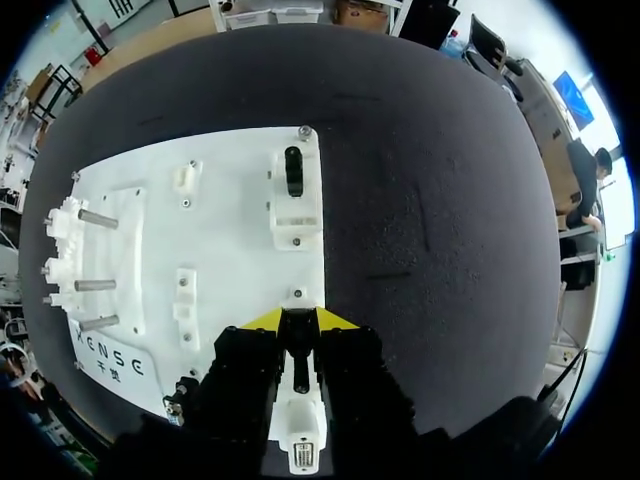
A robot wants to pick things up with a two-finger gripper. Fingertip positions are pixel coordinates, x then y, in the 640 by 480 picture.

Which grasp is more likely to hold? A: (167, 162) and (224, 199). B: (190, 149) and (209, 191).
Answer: A

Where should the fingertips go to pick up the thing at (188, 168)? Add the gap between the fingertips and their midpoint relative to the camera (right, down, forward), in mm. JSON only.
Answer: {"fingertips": [[170, 185], [208, 181]], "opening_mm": 34, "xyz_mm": [-87, -36, 133]}

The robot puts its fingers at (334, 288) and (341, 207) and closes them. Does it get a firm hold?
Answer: No

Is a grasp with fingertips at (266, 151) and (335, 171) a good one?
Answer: Yes

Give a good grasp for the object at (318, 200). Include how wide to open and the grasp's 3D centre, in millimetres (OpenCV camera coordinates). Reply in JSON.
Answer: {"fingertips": [[258, 191], [330, 186]], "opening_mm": 40, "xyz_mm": [-7, -25, 114]}

